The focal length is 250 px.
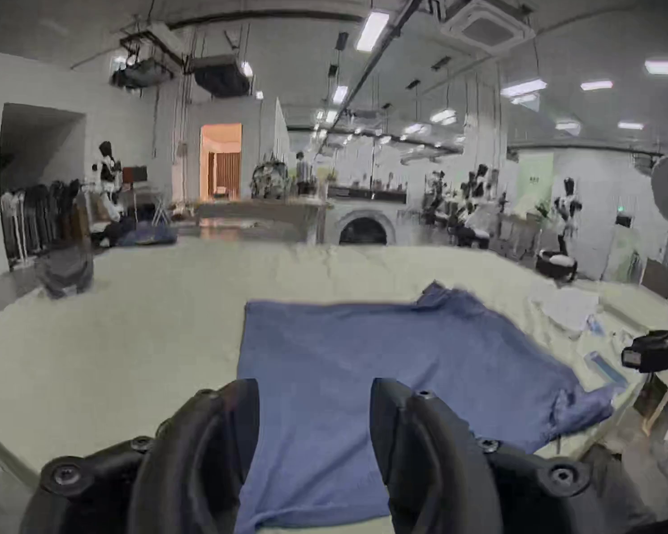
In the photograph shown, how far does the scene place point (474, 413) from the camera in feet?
1.024

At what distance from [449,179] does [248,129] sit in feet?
18.399

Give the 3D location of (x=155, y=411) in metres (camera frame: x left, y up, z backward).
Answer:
(0.236, -0.197, -0.250)

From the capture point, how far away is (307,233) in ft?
5.694

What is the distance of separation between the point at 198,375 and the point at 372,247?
0.990 m

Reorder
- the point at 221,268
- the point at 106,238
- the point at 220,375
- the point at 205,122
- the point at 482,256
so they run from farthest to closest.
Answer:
the point at 205,122 → the point at 106,238 → the point at 482,256 → the point at 221,268 → the point at 220,375

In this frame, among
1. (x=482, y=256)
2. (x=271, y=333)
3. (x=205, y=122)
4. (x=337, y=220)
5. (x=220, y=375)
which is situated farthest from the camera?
(x=205, y=122)

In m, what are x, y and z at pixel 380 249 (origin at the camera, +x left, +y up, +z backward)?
(-0.218, 0.080, -1.174)

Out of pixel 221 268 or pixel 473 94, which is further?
pixel 473 94

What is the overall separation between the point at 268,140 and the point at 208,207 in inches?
211.68

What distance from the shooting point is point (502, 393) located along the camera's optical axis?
34.7 cm

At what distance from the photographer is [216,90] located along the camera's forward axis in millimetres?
4703

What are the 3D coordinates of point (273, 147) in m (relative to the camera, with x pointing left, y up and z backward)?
(1.503, 3.064, -5.935)

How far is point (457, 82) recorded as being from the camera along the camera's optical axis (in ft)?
18.883

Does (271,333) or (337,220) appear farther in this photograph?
(337,220)

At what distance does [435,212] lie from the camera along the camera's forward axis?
6.782m

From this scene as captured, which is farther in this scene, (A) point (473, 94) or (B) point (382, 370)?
(A) point (473, 94)

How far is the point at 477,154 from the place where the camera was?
19.099ft

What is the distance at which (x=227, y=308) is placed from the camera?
534mm

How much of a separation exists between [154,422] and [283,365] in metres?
0.219

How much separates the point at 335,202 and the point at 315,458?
1586 mm

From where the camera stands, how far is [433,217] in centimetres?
678.0

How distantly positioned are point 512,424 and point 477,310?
1.157 feet
